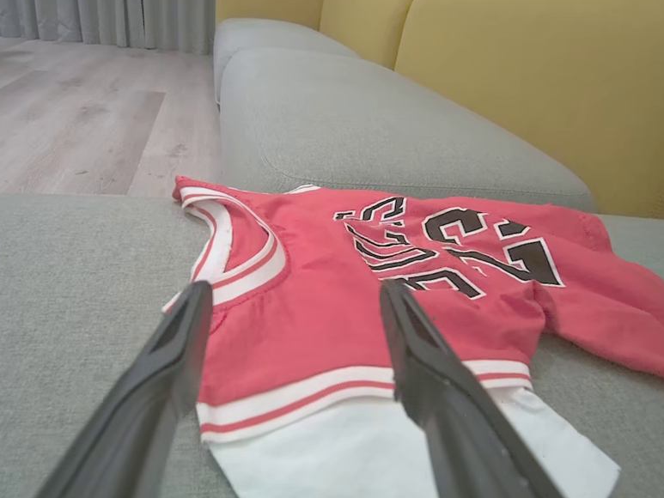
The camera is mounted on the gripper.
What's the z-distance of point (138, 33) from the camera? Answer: approx. 304 cm
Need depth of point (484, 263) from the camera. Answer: approx. 31 cm
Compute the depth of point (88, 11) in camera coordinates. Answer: approx. 287 cm
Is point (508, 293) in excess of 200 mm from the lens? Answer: yep
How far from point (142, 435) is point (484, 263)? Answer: approx. 28 cm
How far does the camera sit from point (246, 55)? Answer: approx. 129 cm
